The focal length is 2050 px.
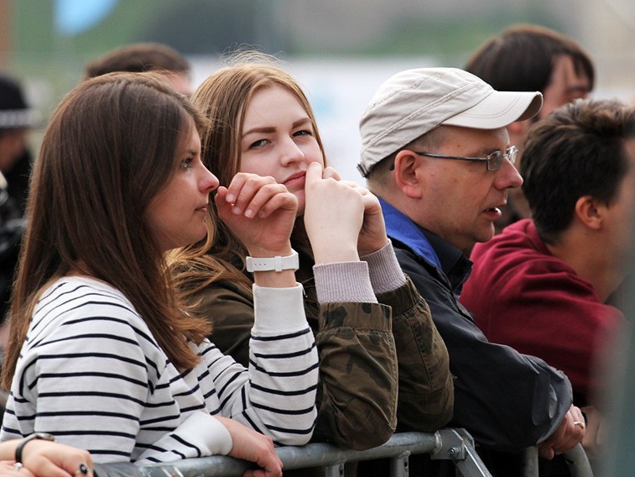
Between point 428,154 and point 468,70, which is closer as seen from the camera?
point 428,154

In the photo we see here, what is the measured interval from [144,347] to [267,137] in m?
1.58

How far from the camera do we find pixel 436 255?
6.13 m

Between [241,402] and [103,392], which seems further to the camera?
[241,402]

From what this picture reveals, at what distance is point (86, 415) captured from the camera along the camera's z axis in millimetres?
3874

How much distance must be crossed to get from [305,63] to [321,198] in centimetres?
2620

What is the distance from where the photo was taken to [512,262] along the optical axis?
6756 mm

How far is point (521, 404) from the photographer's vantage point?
540 centimetres

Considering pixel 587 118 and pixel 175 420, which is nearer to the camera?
pixel 175 420

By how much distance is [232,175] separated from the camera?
566cm

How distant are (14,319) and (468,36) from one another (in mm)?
30548

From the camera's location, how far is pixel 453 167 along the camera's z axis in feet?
20.4

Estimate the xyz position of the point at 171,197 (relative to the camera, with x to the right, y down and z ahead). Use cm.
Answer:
(-33, -9, 461)

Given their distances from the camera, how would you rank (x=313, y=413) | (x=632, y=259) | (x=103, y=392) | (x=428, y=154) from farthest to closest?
(x=428, y=154) → (x=313, y=413) → (x=103, y=392) → (x=632, y=259)

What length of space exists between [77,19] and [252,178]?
29.4m

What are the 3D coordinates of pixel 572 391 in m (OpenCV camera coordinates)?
(0.76, 0.46, 6.15)

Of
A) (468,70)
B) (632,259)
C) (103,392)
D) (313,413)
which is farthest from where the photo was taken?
(468,70)

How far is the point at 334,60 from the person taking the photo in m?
31.6

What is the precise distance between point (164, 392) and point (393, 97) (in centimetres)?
235

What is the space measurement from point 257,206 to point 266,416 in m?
0.50

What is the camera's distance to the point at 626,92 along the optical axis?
72.2 ft

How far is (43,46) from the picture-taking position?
124 ft

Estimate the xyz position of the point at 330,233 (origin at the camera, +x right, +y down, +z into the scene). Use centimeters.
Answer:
(3, -1, 508)
